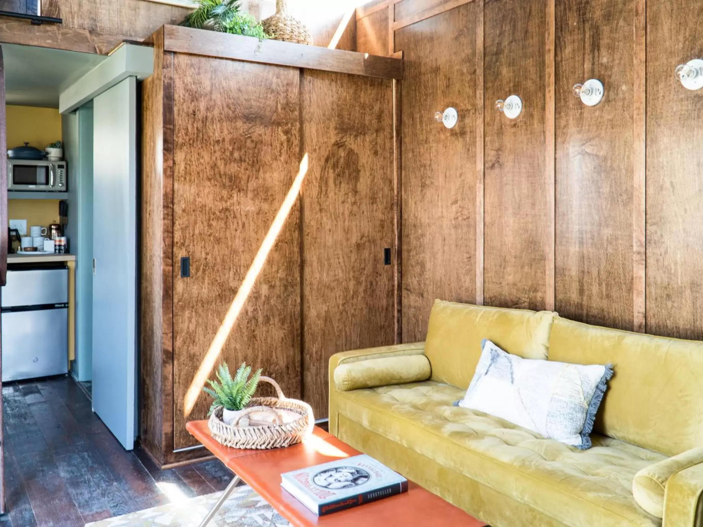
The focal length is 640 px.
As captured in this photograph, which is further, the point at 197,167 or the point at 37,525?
the point at 197,167

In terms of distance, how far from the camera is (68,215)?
217 inches

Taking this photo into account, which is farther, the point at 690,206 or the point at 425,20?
the point at 425,20

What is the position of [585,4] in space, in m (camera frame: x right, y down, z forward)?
(1.08, -1.20, 3.02)

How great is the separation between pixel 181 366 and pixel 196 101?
1.43 metres

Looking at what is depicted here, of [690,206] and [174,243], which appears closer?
[690,206]

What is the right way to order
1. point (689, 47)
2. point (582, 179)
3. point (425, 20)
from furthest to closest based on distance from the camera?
point (425, 20) > point (582, 179) > point (689, 47)

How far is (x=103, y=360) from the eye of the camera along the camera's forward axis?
4066mm

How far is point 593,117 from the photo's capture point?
2999 millimetres

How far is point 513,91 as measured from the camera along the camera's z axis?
3.40m

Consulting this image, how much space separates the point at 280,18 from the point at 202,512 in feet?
9.01

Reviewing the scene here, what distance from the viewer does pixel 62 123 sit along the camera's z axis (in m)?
5.82

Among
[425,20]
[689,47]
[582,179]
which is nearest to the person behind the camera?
[689,47]

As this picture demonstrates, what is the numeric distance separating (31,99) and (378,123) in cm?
317

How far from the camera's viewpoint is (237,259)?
360 centimetres

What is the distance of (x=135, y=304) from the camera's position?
12.0 ft

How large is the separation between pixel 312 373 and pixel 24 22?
253cm

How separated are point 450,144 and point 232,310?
5.22 ft

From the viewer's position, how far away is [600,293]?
9.82 ft

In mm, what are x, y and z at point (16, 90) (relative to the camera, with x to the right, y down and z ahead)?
(-2606, -1344, 4949)

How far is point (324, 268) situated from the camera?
397cm

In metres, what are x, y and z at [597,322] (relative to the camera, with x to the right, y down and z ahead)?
(1.14, 0.28, 3.01)

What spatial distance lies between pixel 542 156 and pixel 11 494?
3048mm
